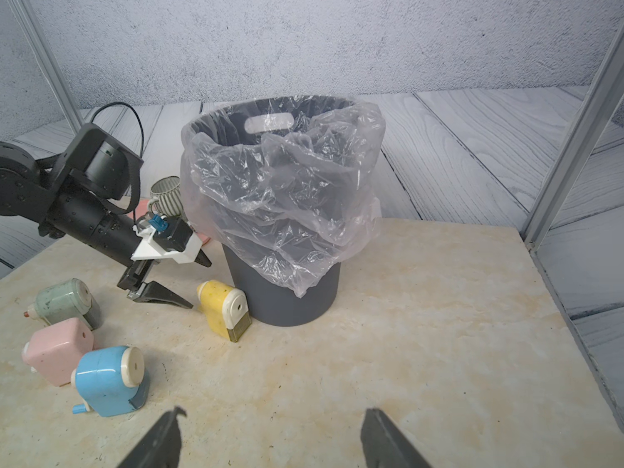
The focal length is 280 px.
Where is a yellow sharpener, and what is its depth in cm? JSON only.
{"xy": [223, 300], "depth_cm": 40.5}
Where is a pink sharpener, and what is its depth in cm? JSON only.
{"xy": [56, 347], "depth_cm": 38.2}
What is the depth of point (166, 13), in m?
0.595
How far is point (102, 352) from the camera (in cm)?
35.9
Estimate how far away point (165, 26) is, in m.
0.610
